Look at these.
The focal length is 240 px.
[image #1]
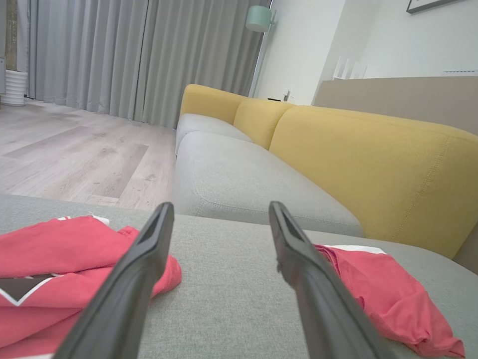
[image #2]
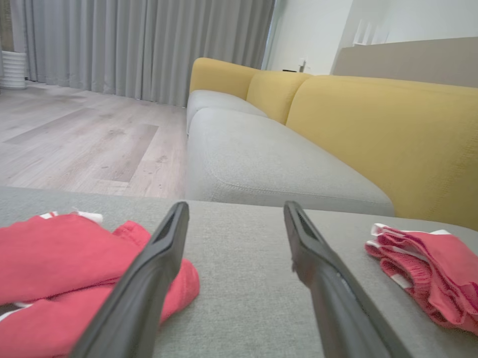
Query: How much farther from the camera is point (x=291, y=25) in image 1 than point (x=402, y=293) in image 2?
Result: 7.7 ft.
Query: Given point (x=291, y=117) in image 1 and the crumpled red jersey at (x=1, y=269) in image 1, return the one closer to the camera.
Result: The crumpled red jersey at (x=1, y=269) in image 1.
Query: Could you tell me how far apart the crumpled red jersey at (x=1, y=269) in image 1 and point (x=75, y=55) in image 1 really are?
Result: Approx. 12.4 ft.
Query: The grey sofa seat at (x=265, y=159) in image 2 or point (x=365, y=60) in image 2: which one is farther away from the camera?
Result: Point (x=365, y=60) in image 2.
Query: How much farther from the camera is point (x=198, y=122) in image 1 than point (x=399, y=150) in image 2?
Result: 4.3 ft.
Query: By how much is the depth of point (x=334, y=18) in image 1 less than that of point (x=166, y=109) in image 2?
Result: 3.8 ft.
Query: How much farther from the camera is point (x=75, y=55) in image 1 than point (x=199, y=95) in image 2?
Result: 2.7 ft.
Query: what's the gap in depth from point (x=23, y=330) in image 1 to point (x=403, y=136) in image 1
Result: Approx. 2.1 ft.
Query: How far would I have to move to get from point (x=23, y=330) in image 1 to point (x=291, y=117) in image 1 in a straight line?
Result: Approx. 5.0 ft.
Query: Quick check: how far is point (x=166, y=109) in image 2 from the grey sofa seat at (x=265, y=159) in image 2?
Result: Approx. 8.6 ft.
